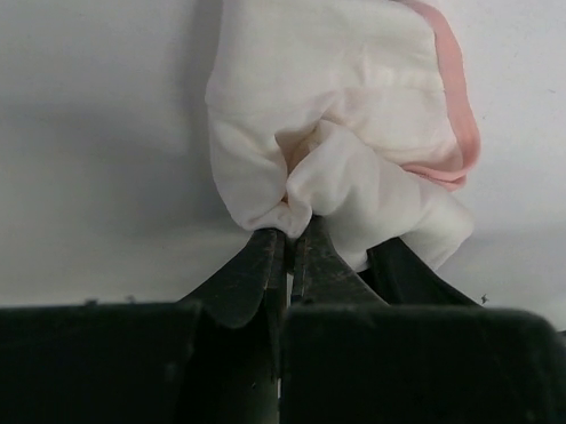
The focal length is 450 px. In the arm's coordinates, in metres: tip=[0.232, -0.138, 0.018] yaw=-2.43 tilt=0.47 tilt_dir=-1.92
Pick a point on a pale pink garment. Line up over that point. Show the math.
Pale pink garment: at (461, 116)
Spot straight below the gripper: (281, 196)
Error right in the image ~ 0.069 m
Error up in the image ~ 0.019 m
Image right, in the arm's axes = (cos(yaw), sin(yaw)) = (cos(-2.43), sin(-2.43)) = (-0.757, -0.653)
Image up, in the arm's axes = (-sin(yaw), cos(yaw)) = (0.653, -0.757)
Move = error right * image right + error up * image up = 0.069 * (-0.757, -0.653) + 0.019 * (0.653, -0.757) = (-0.040, -0.059) m
Target = tip + move = (0.232, -0.138) + (-0.040, -0.059) = (0.192, -0.197) m
Distance to move = sqrt((-0.040)**2 + (-0.059)**2) = 0.071 m
Already lined up (within 0.02 m)? 0.071 >= 0.02, so no
